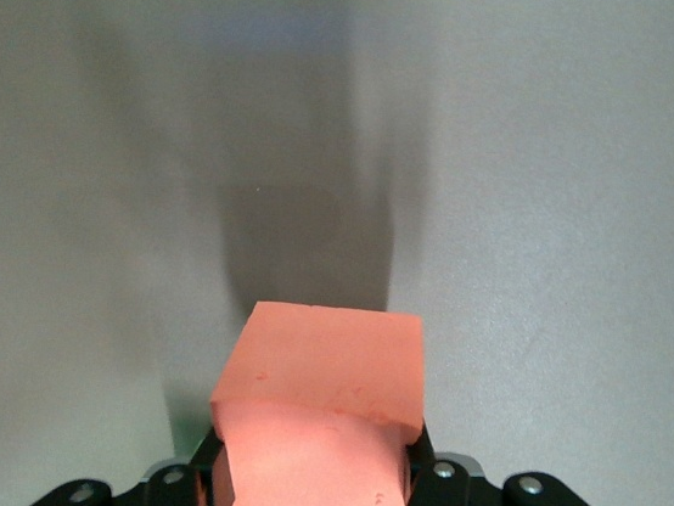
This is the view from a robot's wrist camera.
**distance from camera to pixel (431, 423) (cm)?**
It's about 23.4 cm away.

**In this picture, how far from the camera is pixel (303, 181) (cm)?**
It's roughly 21.2 cm from the lens.

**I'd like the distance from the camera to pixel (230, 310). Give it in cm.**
Maybe 23.2 cm.

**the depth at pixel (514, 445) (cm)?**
I'd estimate 23.1 cm.

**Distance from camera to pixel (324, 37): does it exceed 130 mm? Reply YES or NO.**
YES

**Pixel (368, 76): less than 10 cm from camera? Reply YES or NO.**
NO

